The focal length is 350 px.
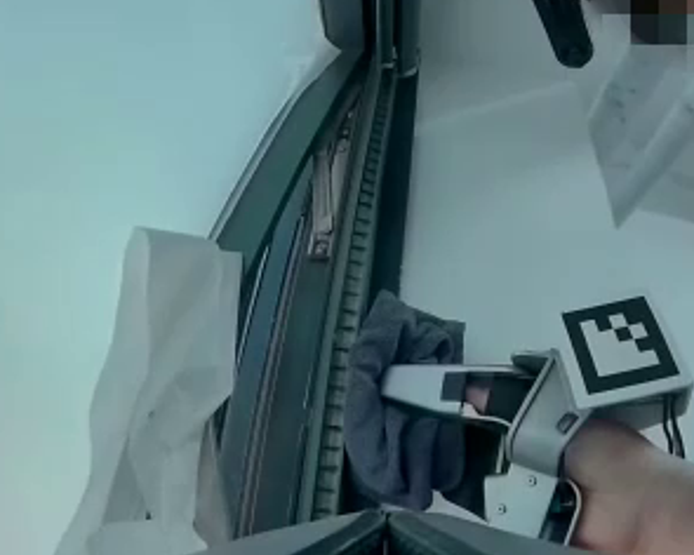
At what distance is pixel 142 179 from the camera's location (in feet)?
0.78

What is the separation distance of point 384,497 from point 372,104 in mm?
407

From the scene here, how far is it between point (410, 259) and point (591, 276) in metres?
0.20

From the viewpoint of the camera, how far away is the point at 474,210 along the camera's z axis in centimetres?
39.2

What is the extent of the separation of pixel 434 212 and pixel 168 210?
0.27m

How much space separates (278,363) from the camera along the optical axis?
29.3 centimetres

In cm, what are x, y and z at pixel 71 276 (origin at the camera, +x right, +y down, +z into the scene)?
(-16.5, -0.6, 18.9)

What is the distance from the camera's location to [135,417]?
0.21 metres

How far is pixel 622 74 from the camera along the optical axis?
2.063 feet

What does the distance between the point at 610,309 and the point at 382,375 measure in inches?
5.98

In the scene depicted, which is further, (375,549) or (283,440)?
(283,440)

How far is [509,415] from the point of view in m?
0.17

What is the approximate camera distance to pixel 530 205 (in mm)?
386

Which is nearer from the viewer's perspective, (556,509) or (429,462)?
(556,509)

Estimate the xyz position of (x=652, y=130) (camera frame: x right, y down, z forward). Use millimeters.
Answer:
(769, -415, 719)

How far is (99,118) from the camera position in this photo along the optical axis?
192 mm

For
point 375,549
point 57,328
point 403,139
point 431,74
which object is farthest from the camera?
point 431,74

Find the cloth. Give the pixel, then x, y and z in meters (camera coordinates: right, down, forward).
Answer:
(379, 445), at (0.020, 0.109, 0.212)
